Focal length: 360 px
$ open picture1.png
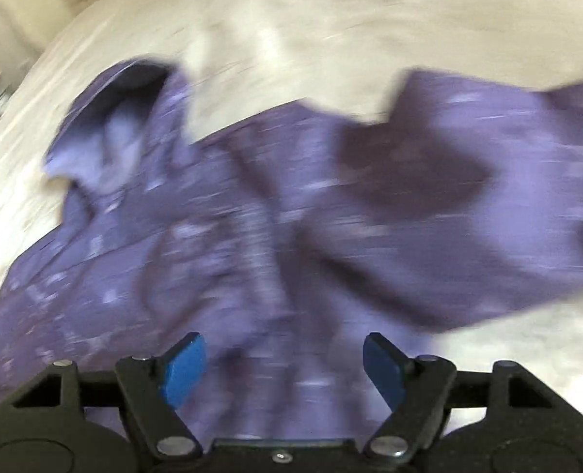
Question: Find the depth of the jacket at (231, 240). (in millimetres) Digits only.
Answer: 255

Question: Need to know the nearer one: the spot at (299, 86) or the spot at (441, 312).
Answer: spot at (441, 312)

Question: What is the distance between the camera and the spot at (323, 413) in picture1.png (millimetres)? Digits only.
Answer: 170

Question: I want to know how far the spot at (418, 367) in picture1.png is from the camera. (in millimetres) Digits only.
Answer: 90

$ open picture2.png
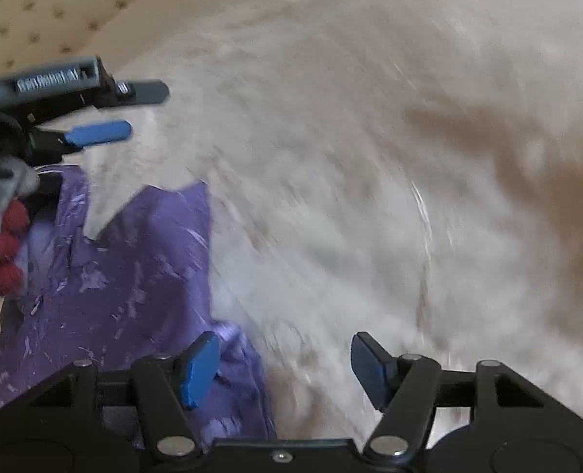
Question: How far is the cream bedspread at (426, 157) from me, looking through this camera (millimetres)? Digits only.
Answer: 185

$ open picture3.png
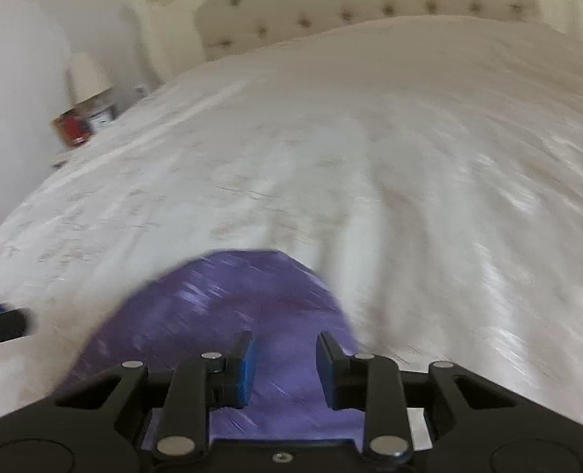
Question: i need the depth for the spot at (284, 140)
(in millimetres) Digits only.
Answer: 521

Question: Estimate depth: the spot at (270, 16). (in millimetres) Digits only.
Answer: 988

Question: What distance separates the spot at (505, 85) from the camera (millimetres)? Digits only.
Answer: 463

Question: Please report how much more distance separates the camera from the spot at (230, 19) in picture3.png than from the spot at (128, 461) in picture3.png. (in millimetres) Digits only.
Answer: 986

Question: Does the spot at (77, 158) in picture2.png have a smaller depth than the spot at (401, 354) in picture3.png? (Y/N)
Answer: N

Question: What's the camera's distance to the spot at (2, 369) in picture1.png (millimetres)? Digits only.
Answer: 280

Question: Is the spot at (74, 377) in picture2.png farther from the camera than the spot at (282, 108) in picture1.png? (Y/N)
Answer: N

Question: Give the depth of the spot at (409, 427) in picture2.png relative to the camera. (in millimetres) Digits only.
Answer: 59

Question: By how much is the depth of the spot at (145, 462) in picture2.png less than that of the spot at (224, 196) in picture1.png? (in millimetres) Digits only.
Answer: 232

